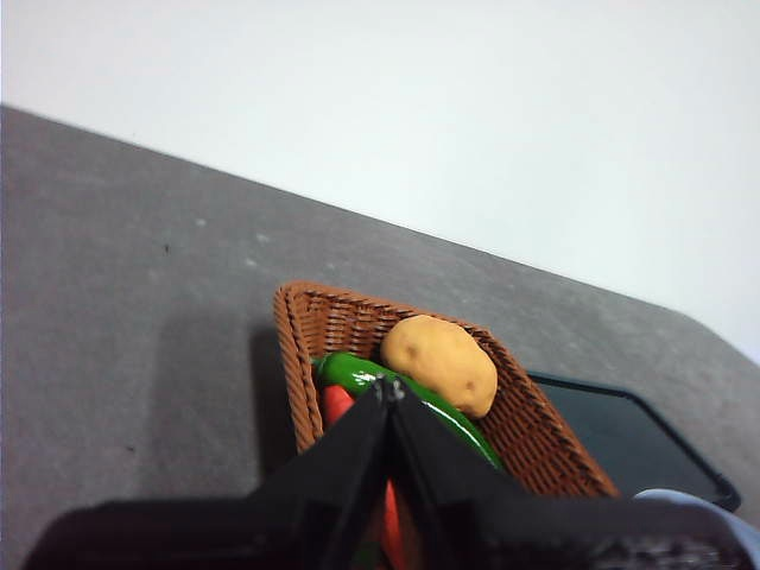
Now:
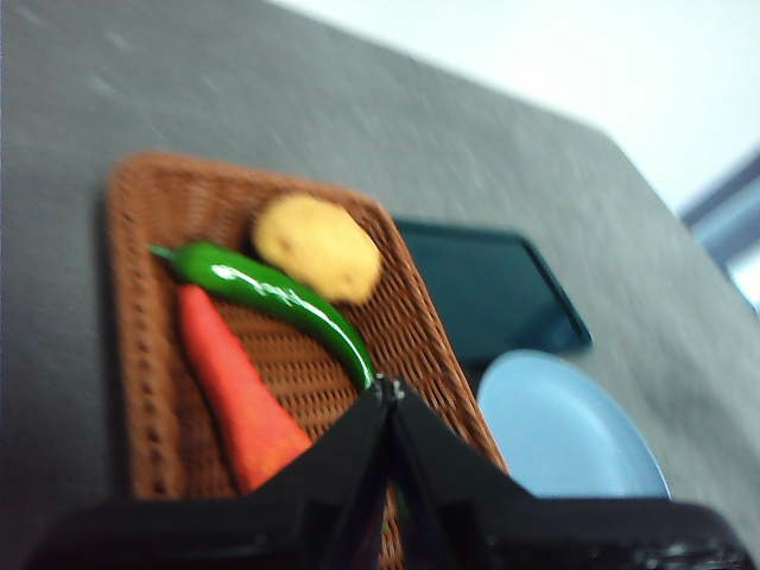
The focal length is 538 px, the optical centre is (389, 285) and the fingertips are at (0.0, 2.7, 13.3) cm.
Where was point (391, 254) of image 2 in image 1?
[507, 373]
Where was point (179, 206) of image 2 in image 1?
[323, 326]
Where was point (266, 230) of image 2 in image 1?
[395, 341]
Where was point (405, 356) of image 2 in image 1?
[537, 463]
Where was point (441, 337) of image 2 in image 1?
[572, 441]
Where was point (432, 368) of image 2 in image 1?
[570, 471]
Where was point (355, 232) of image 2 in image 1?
[473, 342]
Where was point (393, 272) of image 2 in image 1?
[512, 388]
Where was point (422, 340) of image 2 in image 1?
[553, 445]
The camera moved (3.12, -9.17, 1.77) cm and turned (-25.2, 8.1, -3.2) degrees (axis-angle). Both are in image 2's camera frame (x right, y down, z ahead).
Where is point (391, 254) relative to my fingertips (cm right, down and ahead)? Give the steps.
In image 1: (507, 373)
Lens distortion: small
Without the rotation = (507, 373) rotated by (25.2, -8.1, 3.2) degrees = (432, 136)
Disparity in y = 136 − 254 = -118 px
Pixels from centre = 136 − 285 = -149 px
Depth = (focal length × move down − pixels from centre × move ahead) / disparity = (538 × (-9.17) − (-149) × 1.77) / (-118) = (-4933.46 − (-263.73)) / (-118) = -4669.73 / (-118) = 39.6 cm
Right of the camera = (x − centre x) × depth / focal length = (391 − 389) × 39.6 / 538 = 0.1 cm
Down from the camera = (y − centre y) × depth / focal length = (254 − 285) × 39.6 / 538 = -2.3 cm
Offset = (right, down, depth) − fingertips = (0.1, -2.3, 39.6) − (0.0, 2.7, 13.3) = (0.1, -5.0, 26.3) cm
Between the fingers? no
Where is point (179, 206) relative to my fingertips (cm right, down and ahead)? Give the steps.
In image 1: (323, 326)
Lens distortion: small
Without the rotation = (323, 326) rotated by (25.2, -8.1, 3.2) degrees = (240, 71)
Disparity in y = 71 − 206 = -135 px
Pixels from centre = 71 − 285 = -214 px
Depth = (focal length × move down − pixels from centre × move ahead) / disparity = (538 × (-9.17) − (-214) × 1.77) / (-135) = (-4933.46 − (-378.78)) / (-135) = -4554.68 / (-135) = 33.7 cm
Right of the camera ≈ -13.0 cm
Down from the camera ≈ -5.0 cm
Offset = (right, down, depth) − fingertips = (-13.0, -5.0, 33.7) − (0.0, 2.7, 13.3) = (-13.0, -7.7, 20.4) cm
Between the fingers? no
